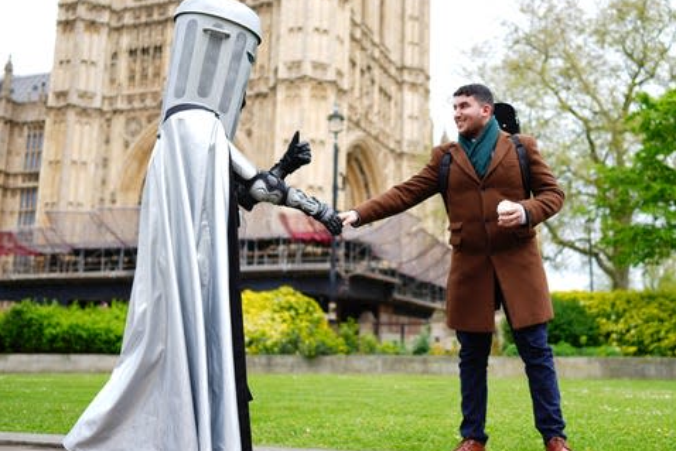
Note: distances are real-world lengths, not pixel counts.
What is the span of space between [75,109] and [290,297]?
22.2m

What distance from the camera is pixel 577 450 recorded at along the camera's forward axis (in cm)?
419

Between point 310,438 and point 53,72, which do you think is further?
point 53,72

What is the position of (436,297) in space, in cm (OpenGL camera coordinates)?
(424, -311, -3344)

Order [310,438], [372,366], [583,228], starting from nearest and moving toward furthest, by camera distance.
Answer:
1. [310,438]
2. [372,366]
3. [583,228]

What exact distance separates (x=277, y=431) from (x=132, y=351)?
1807 mm

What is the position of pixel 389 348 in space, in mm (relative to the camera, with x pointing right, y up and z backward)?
(1098, -2614, -16493)

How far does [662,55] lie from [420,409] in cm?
1712

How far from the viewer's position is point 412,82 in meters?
41.2

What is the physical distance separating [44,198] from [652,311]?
2810 centimetres

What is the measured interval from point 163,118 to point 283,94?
27.7 metres

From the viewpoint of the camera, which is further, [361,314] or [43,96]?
[43,96]

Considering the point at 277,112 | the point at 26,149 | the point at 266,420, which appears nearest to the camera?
the point at 266,420

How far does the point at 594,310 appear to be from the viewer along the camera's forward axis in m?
15.7

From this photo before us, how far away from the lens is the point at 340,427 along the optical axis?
518 cm

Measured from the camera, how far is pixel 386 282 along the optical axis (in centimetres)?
2774

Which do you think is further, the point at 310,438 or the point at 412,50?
the point at 412,50

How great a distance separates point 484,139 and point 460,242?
553 mm

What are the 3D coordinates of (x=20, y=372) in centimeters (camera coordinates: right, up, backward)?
(-601, -279, -1471)

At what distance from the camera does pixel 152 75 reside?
36.0 m

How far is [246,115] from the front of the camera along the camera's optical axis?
3374cm

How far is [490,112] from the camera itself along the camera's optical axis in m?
3.99

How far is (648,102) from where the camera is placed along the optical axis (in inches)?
593
